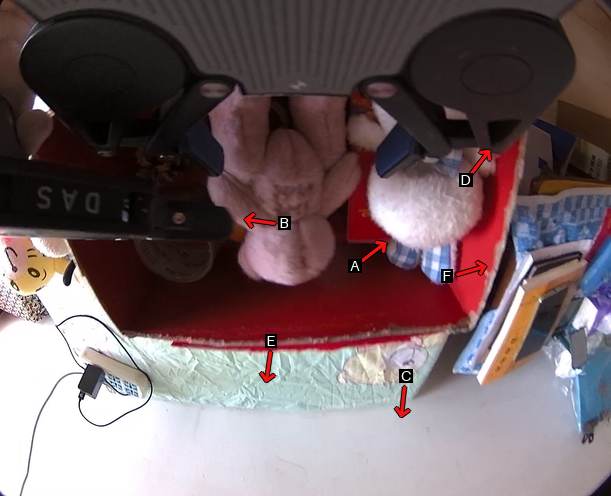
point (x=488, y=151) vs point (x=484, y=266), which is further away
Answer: point (x=484, y=266)
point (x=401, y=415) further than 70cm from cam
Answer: no
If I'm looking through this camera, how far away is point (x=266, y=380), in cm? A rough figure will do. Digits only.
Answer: 46
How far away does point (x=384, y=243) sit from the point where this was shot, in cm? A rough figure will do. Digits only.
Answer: 26
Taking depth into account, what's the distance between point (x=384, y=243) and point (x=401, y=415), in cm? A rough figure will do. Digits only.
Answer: 45
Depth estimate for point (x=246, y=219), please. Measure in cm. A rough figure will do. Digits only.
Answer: 17
